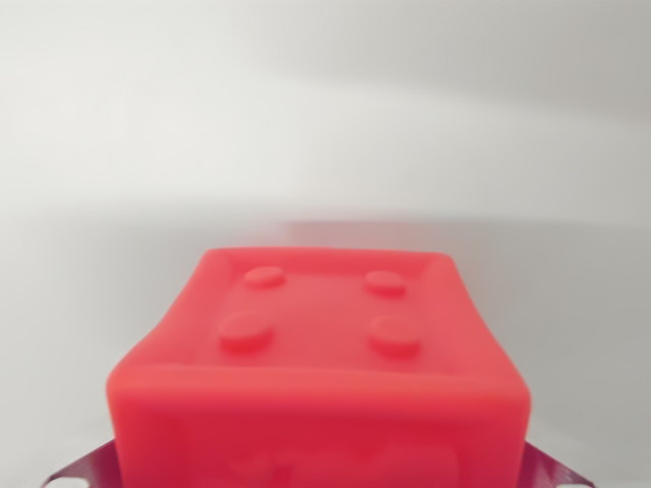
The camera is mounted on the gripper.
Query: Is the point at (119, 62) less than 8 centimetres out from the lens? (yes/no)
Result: no
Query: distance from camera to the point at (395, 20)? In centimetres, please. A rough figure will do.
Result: approximately 12 centimetres
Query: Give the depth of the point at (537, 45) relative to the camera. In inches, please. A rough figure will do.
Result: approximately 5 inches
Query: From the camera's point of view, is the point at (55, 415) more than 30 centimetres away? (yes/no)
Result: no
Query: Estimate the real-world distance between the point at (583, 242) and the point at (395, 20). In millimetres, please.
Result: approximately 73 millimetres
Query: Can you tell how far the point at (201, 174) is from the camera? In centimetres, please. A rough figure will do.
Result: approximately 13 centimetres
